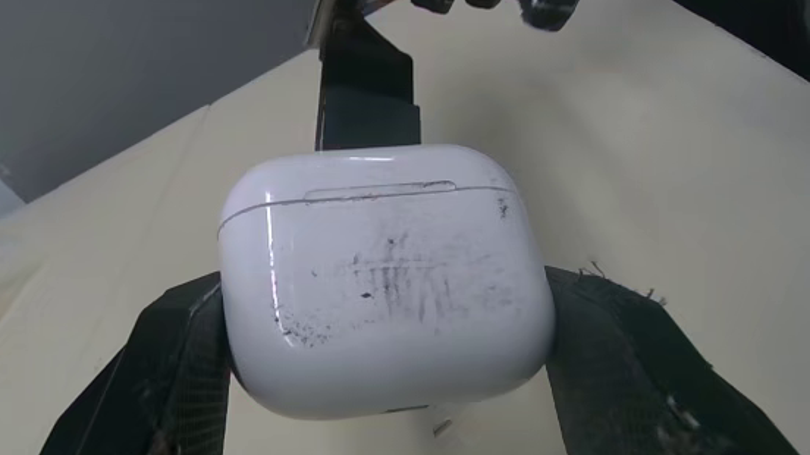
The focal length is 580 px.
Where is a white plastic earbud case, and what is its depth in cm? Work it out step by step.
Location: (385, 275)
Edges: (224, 298), (540, 258)
Apparent size = √((540 - 224)² + (298 - 258)²) = 319 px
Real size ≈ 4.9 cm
Distance = focal length · real size / apparent size = 580 · 4.9 / 319 = 8.9 cm
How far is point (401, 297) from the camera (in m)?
0.083
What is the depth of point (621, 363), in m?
0.070
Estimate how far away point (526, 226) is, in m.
0.093
